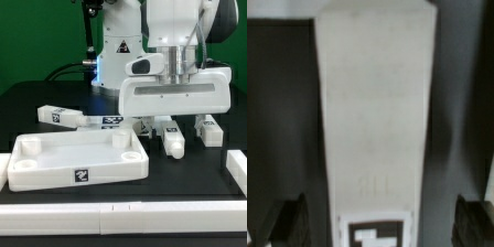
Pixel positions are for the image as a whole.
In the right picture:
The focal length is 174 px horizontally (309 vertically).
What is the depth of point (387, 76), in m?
0.049
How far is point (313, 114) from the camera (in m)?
0.085
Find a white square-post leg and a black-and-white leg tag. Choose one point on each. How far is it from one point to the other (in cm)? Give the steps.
White square-post leg: at (374, 121), depth ≈ 5.2 cm
Black-and-white leg tag: at (370, 234), depth ≈ 6.3 cm
Difference in the image plane ≈ 2.3 cm
Depth difference = 6.3 - 5.2 = 1.1 cm
Distance = √(difference in the image plane² + depth difference²) = √(2.3² + 1.1²) = 2.5 cm
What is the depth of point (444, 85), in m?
0.083
